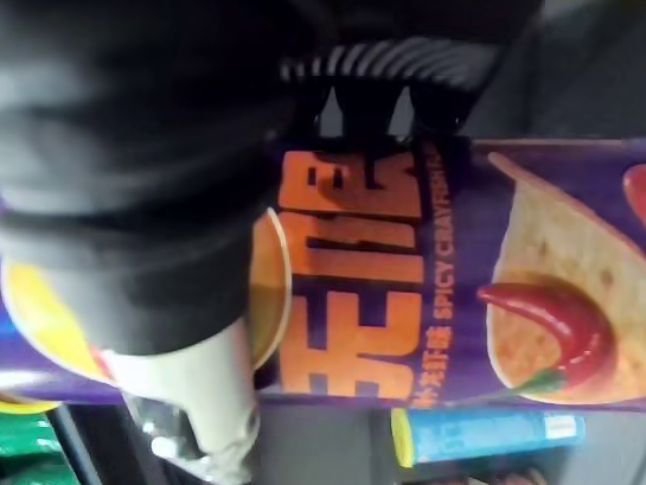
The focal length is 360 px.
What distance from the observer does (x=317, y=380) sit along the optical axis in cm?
8.2

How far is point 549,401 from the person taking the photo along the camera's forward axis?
0.086 m

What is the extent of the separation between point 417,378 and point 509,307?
2.6 cm

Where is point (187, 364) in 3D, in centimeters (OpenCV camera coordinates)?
(-2.4, 2.2, 6.2)

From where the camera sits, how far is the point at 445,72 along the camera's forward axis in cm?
8.5

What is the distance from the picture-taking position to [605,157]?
9.2cm

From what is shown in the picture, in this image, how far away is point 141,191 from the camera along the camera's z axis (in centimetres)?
4.6

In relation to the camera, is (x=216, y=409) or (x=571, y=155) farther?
(x=571, y=155)

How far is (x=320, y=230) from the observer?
0.259 feet

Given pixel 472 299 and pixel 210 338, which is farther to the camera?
pixel 472 299

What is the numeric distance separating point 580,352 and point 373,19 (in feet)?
0.281

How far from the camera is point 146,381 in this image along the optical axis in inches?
2.46

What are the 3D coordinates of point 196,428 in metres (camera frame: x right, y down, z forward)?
(-0.026, 0.038, 0.070)

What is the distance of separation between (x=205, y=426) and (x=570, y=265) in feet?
0.290

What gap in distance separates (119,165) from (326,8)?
37 millimetres

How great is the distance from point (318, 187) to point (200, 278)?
37mm

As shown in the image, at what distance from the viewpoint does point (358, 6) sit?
0.214 feet

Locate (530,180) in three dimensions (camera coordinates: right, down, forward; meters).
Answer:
(0.049, -0.014, 0.088)

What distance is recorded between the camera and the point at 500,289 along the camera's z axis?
83 mm

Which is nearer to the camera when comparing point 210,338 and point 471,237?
point 210,338
